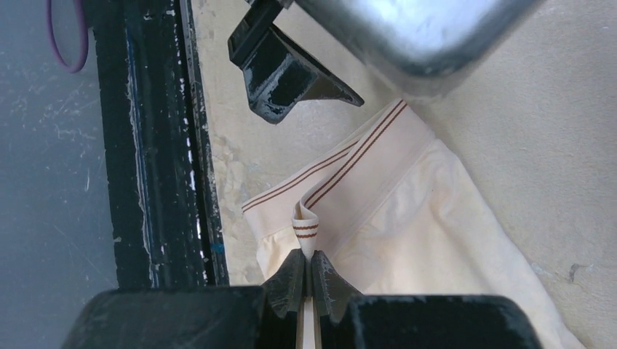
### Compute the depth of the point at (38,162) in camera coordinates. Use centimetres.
It's about 37.5cm away.

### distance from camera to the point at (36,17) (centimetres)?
The point at (36,17) sits about 38.0cm away.

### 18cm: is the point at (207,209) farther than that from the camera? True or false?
True

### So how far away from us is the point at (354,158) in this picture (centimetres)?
Its depth is about 19.9cm.

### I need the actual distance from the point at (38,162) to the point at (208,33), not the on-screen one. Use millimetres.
Close to 272mm.

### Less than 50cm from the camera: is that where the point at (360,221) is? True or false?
True

